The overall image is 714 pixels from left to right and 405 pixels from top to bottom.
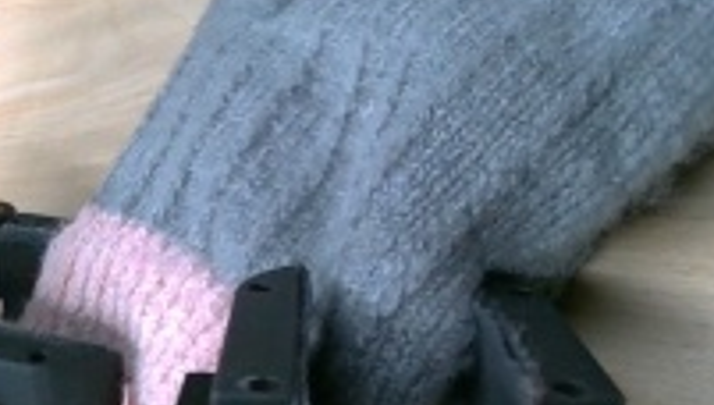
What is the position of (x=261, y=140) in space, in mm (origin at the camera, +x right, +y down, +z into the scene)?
(-14, -9, 109)

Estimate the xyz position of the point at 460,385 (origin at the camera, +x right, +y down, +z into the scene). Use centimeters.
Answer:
(1.3, 2.3, 9.4)

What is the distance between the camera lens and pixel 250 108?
0.373 feet

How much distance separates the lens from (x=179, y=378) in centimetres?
11.8

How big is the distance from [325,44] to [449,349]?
0.160 ft

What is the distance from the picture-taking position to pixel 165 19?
212 millimetres

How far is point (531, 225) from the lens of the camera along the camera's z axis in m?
0.092

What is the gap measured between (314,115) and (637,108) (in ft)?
0.134

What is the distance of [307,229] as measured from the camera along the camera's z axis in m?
0.099

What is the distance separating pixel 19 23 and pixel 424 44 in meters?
0.229

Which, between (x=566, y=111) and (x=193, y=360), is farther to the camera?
(x=193, y=360)

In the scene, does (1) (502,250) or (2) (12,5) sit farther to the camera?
(2) (12,5)

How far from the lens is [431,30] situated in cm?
10.1

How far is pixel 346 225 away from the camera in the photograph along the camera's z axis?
9.5 centimetres

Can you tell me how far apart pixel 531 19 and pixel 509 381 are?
44mm

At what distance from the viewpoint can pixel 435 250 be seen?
9.0 centimetres

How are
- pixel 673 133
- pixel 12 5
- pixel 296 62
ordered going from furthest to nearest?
pixel 12 5 → pixel 296 62 → pixel 673 133

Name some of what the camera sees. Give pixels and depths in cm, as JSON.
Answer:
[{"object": "glove", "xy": [545, 76], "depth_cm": 9.1}]
